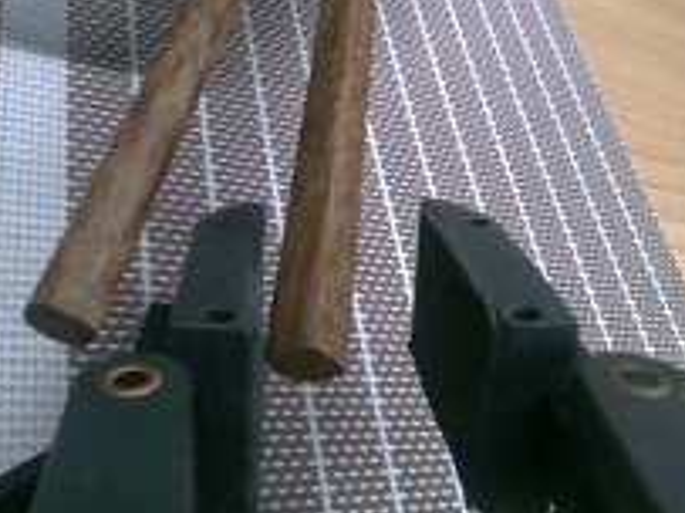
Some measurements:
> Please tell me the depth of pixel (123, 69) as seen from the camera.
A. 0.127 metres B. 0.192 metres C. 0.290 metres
A.
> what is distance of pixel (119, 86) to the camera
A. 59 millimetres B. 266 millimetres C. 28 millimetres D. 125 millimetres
D.
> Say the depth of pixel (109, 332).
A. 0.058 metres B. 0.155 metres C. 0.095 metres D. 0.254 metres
C.
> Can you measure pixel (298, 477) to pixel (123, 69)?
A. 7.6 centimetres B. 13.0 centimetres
A.
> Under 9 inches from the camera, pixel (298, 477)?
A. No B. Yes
B.
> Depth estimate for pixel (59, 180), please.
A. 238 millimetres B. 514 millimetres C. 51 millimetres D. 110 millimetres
D.
